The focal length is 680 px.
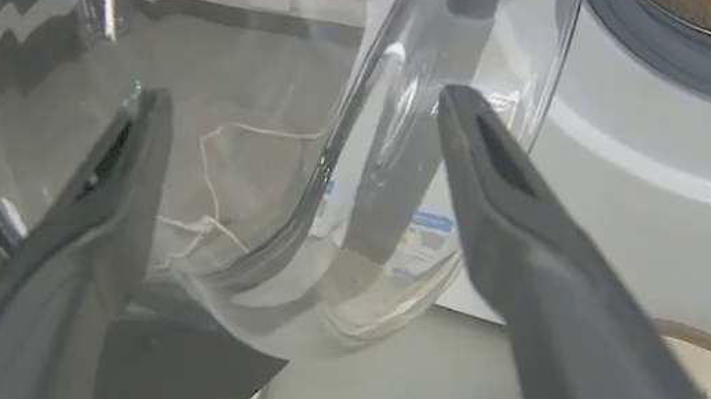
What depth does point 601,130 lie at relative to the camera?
565mm

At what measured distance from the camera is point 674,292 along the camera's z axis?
0.623m

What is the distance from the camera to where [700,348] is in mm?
567

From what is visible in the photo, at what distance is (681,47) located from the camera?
0.508 metres

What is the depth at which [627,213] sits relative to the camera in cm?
58.9
